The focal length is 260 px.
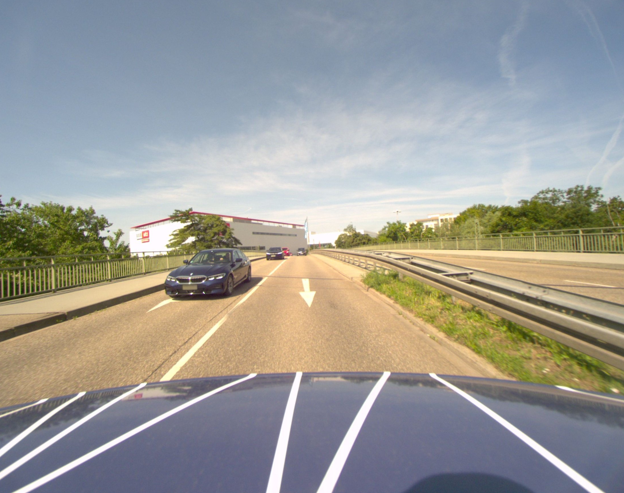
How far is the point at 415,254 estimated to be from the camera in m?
25.0

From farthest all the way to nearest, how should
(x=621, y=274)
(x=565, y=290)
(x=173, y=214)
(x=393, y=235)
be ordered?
(x=393, y=235), (x=173, y=214), (x=621, y=274), (x=565, y=290)

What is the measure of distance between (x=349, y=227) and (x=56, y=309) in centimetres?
6917

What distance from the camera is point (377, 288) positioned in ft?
23.8

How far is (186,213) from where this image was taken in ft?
142

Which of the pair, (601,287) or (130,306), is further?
(601,287)

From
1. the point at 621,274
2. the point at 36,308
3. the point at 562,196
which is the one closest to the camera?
the point at 36,308

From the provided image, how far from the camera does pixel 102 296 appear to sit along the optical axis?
796 cm

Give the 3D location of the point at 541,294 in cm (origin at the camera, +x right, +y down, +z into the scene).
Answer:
(606, 127, 725)

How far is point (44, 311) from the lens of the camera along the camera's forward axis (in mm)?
6160

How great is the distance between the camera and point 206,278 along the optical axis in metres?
7.20

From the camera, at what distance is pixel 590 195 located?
47.0 m

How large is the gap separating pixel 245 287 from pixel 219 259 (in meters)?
1.75

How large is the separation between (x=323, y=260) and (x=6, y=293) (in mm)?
18454

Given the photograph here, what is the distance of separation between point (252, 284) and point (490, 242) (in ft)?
72.7

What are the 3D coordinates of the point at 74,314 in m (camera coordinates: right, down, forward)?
(-5.51, 1.57, 5.76)

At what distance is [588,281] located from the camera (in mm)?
8935

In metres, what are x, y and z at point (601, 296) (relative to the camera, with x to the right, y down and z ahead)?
(7.03, 1.22, 6.74)

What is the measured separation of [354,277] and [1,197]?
69.3 feet

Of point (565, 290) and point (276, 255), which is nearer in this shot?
point (565, 290)

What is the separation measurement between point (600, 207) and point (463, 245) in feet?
197

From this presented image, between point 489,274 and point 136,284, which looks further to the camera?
point 489,274

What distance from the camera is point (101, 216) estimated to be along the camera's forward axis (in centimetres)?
5185
